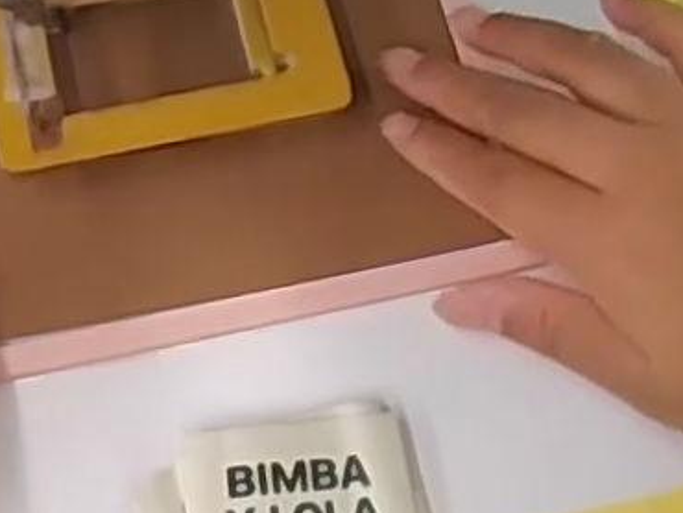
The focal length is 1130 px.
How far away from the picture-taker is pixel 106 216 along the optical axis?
1.096ft

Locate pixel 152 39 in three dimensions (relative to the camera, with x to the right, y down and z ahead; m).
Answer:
(-0.060, -0.069, 0.354)

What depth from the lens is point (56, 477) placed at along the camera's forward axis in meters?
0.302

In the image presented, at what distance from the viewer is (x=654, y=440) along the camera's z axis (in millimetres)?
323

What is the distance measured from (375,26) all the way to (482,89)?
0.055 m

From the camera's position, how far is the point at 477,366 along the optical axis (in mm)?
322

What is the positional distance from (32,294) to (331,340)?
3.47 inches

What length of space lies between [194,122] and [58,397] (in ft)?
0.297

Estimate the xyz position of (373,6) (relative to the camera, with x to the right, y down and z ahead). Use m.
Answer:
(0.010, -0.081, 0.371)

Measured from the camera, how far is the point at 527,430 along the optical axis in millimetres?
319

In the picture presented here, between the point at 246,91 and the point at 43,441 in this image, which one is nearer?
the point at 43,441

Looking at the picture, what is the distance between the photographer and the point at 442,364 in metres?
0.323

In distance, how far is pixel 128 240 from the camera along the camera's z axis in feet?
1.094

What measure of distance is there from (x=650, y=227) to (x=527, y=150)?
0.135 ft

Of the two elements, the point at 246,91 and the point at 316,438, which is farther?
the point at 246,91

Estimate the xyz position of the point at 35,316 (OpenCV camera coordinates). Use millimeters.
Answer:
(-88, 17, 321)

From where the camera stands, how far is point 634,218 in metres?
0.297

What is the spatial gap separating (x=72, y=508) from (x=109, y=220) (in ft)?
0.282

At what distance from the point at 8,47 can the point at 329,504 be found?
0.539 ft

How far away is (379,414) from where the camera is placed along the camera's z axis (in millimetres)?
313

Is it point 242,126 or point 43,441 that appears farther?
point 242,126
